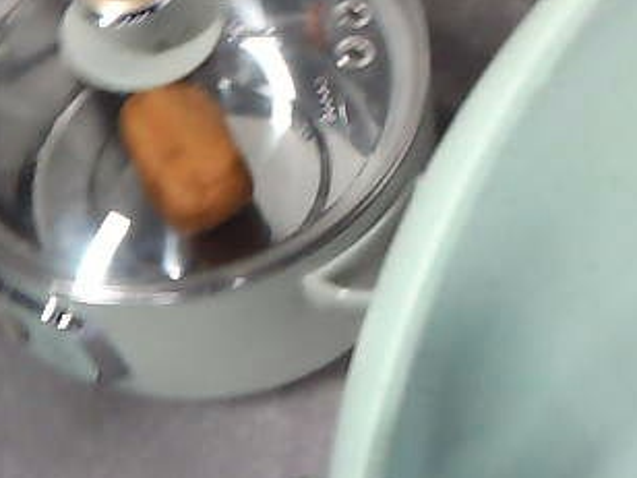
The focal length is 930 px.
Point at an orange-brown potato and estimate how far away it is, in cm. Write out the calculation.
Position in the image: (191, 168)
Endpoints: (141, 175), (230, 135)
Size in the image = sqrt((230 - 141)^2 + (175 - 135)^2) = 98 px
Actual size ≈ 4.8 cm
Depth = focal length * actual size / size in the image = 930 * 4.8 / 98 = 45.6 cm
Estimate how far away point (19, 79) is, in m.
0.48
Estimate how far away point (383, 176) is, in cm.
39.6
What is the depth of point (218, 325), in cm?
39.8
